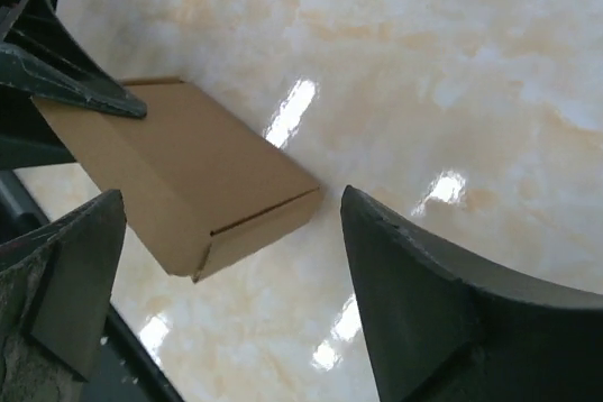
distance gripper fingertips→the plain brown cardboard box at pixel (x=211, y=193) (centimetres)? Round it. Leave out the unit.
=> 5
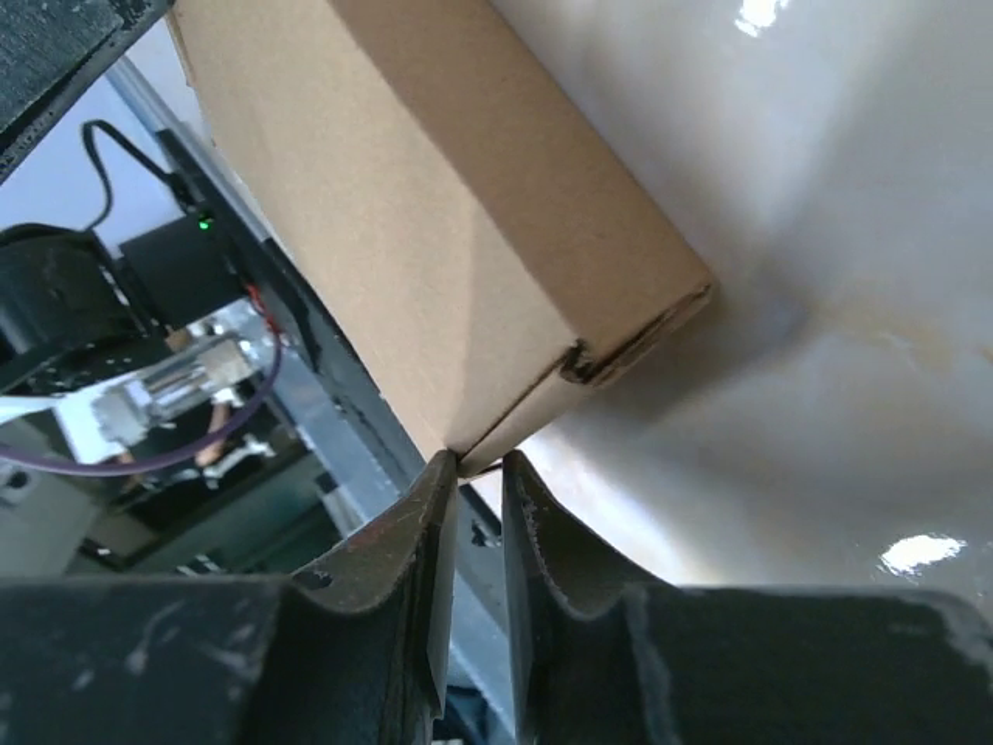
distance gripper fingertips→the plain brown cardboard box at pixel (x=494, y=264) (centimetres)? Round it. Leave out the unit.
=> 8
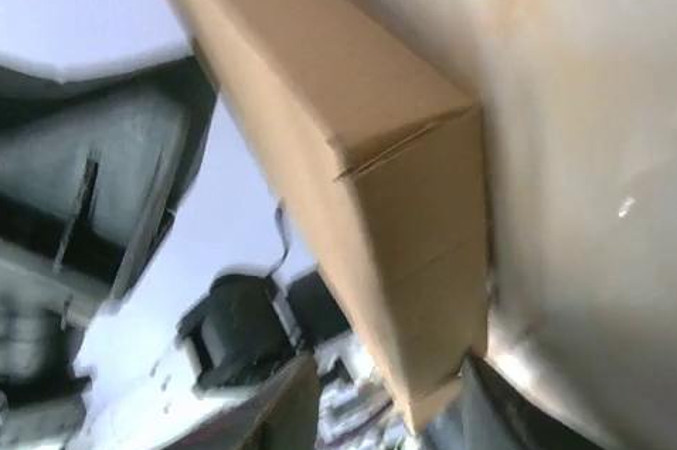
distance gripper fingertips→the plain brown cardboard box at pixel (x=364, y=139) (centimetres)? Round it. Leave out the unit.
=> 8
